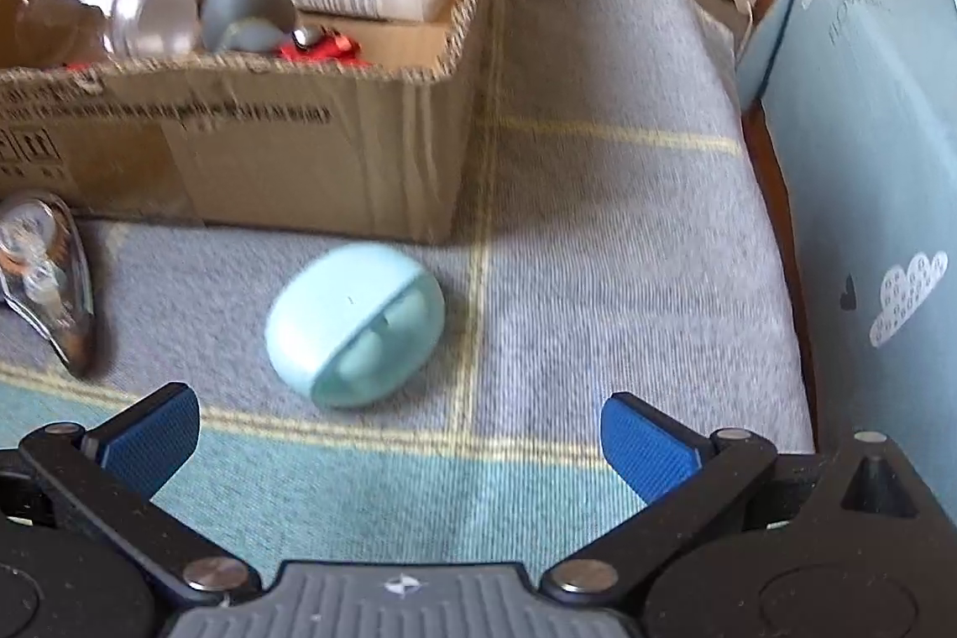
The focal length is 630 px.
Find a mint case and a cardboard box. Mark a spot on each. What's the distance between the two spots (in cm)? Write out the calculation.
Mint case: pixel (355, 337), depth ≈ 18.5 cm
Cardboard box: pixel (189, 152), depth ≈ 20.9 cm
Gap in the image plane ≈ 8.5 cm
Depth gap = 20.9 − 18.5 = 2.4 cm
Distance = √(gap in the image plane² + depth gap²) = √(8.5² + 2.4²) = 8.8 cm
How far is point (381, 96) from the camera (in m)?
0.178
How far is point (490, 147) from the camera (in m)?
0.268
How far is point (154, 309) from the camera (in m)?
0.220
